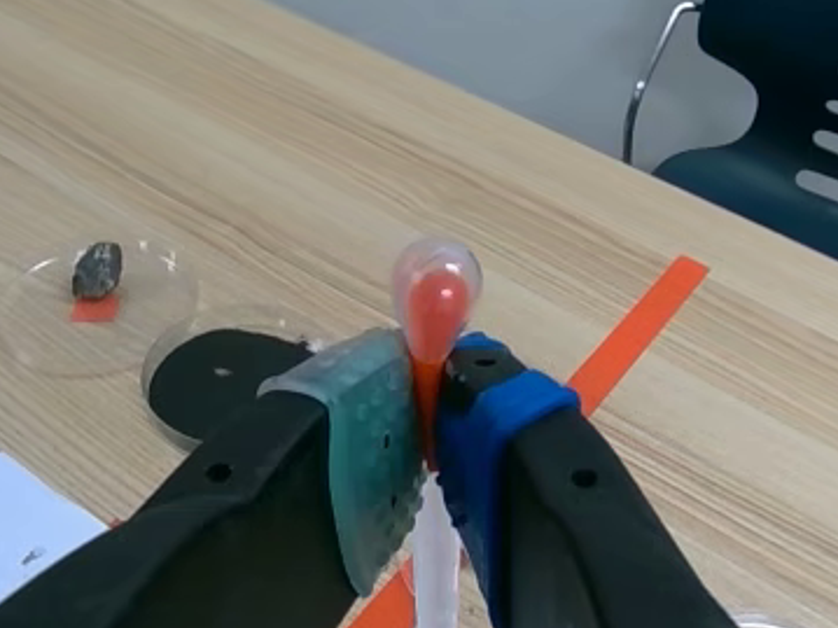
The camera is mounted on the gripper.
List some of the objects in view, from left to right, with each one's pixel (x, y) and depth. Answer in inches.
1. dark rock: [96, 274]; 17.1 in
2. orange tape strip: [99, 311]; 17.4 in
3. clear petri dish: [206, 365]; 16.7 in
4. black disc: [208, 377]; 16.5 in

